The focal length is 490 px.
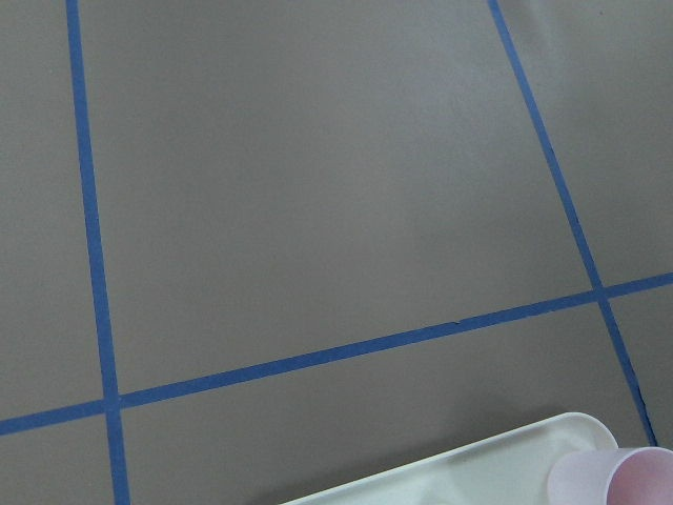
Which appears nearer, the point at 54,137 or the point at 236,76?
the point at 54,137

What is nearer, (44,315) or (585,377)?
(44,315)

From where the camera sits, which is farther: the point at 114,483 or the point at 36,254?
the point at 36,254

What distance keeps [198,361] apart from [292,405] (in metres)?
0.078

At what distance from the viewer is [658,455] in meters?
0.312

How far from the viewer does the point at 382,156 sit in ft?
1.411

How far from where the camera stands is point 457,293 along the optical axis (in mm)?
404

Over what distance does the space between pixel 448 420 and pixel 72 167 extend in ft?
1.171

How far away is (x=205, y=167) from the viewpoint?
406 mm

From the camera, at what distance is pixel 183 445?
346 mm

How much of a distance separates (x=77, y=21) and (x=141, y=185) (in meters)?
0.168

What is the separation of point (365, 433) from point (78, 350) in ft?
0.717

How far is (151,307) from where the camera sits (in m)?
0.369

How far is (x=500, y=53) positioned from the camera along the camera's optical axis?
1.568ft

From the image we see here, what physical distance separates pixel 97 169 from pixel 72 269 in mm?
84

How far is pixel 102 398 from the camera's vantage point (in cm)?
34.8

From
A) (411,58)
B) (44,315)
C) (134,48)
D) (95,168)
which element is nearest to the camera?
(44,315)

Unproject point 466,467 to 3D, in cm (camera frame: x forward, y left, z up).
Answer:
(36.6, -9.7, -15.9)

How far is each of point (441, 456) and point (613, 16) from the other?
47.8 cm

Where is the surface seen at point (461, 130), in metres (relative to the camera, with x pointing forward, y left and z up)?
(0.448, -0.114, 0.114)

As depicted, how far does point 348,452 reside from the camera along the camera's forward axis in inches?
14.15

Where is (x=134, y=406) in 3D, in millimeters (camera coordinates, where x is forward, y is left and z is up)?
(349, 145, -108)

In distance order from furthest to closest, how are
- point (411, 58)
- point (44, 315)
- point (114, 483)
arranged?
point (411, 58), point (44, 315), point (114, 483)
